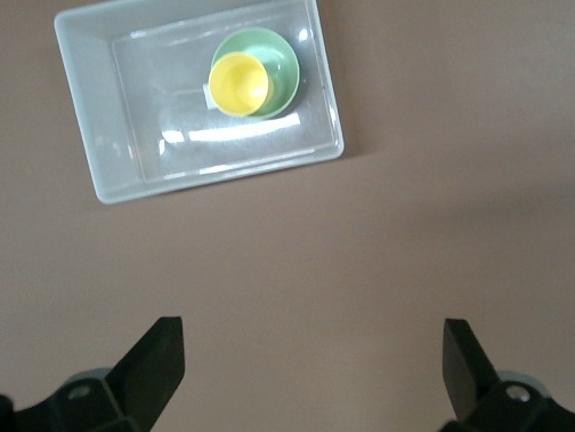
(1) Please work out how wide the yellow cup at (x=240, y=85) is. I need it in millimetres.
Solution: 74 mm
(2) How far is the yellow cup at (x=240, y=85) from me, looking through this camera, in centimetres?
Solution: 56.0 cm
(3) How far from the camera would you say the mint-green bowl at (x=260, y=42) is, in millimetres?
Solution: 627 mm
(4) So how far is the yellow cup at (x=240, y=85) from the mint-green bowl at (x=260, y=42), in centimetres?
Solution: 10.1 cm
